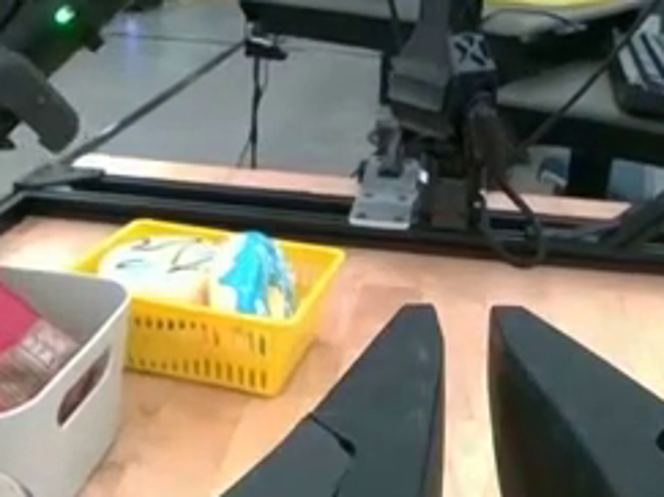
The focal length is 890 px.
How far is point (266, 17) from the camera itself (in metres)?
1.20

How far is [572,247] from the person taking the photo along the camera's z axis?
71.2cm

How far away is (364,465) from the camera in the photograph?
68mm

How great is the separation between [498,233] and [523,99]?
0.31 meters

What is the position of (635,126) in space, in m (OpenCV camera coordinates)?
(0.326, -0.131, 0.927)

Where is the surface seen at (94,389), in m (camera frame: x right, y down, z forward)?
(-0.111, 0.065, 0.430)

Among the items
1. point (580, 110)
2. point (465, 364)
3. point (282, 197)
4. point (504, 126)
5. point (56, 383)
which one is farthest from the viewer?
point (580, 110)

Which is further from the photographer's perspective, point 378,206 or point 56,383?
point 378,206

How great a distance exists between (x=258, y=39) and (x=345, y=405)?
4.030 feet

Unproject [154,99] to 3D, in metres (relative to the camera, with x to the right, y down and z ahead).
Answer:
(-0.792, -0.675, 3.989)

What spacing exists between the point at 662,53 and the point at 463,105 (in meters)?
0.53

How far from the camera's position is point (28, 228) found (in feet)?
2.42

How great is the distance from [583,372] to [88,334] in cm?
41.9

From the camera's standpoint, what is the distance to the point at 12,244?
2.305ft

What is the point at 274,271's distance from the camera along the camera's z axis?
0.54 metres

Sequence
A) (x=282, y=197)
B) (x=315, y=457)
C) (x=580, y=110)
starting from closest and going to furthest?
(x=315, y=457)
(x=282, y=197)
(x=580, y=110)

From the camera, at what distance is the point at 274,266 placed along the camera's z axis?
1.772ft

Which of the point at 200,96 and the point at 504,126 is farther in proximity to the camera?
the point at 200,96

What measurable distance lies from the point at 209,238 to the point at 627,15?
0.90m

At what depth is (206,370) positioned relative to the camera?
52.5 cm

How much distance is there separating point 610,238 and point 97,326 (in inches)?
16.73

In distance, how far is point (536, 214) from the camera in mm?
773

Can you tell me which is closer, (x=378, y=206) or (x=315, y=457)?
(x=315, y=457)
